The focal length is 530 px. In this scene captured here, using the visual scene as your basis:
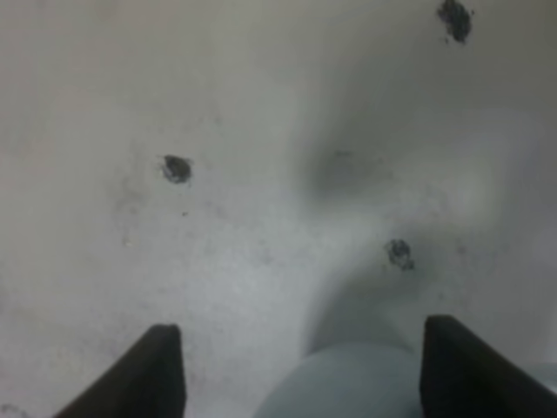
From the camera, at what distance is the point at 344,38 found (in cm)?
14.9

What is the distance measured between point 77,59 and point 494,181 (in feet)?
0.432

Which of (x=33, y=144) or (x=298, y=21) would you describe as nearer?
(x=298, y=21)

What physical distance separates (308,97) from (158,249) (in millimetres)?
73

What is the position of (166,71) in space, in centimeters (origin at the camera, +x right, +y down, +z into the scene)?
(-3.5, -4.2, 16.3)

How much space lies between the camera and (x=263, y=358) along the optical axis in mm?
185

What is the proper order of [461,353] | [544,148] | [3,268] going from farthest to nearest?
[3,268]
[544,148]
[461,353]

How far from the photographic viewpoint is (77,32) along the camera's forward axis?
166mm

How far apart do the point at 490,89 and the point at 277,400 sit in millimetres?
121

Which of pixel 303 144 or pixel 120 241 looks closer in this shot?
pixel 303 144

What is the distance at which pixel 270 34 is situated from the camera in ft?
0.502

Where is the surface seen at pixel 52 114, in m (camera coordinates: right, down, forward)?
(-0.075, -0.032, 0.176)

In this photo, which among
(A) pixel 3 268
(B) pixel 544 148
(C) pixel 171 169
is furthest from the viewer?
(A) pixel 3 268

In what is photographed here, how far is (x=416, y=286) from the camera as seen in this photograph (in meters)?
0.165

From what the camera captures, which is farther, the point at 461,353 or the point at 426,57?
the point at 426,57

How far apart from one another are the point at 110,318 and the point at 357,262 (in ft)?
0.308

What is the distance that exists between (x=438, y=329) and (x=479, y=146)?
6.1cm

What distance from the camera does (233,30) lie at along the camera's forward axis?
6.11 inches

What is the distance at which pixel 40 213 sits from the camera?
0.620 ft

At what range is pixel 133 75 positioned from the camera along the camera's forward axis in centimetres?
16.6

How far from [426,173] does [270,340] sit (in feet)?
0.253

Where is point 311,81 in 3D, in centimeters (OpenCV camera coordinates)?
(0.9, -3.7, 15.4)

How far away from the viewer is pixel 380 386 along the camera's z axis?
0.568 feet
